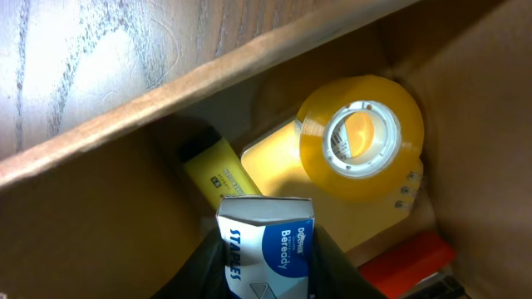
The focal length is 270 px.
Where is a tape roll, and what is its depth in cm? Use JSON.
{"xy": [361, 141], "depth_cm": 13.5}
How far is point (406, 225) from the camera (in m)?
0.165
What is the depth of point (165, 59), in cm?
13.4
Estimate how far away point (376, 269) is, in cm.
16.3
